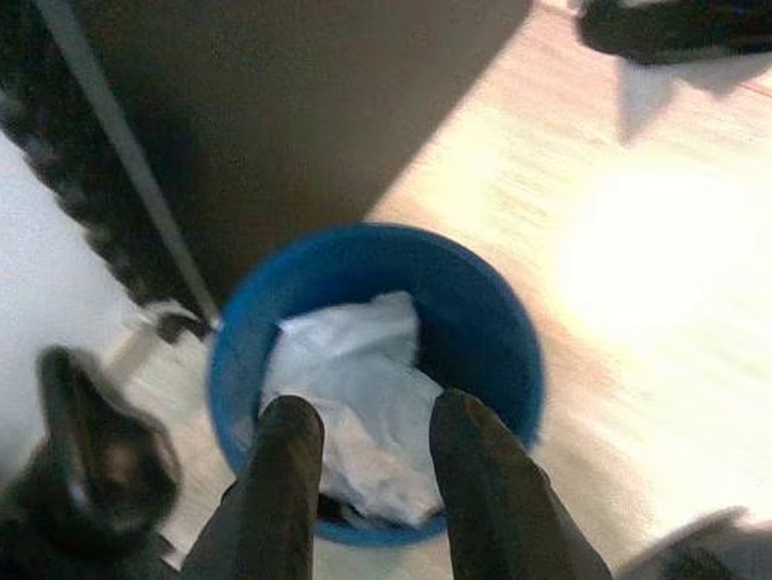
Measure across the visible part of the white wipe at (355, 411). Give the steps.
Real span ≈ 23.1 cm
Edges: (325, 308), (388, 519)
Apparent span = √((388 − 325)² + (519 − 308)²) = 220 px
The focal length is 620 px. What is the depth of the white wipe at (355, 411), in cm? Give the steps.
Depth = focal length × real span ÷ apparent span = 620 × 23.1 ÷ 220 = 65.1 cm
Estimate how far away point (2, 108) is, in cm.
47.3
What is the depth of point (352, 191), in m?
0.823
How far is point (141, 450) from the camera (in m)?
0.713
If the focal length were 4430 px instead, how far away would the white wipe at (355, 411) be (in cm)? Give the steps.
Depth = focal length × real span ÷ apparent span = 4430 × 23.1 ÷ 220 = 465.1 cm
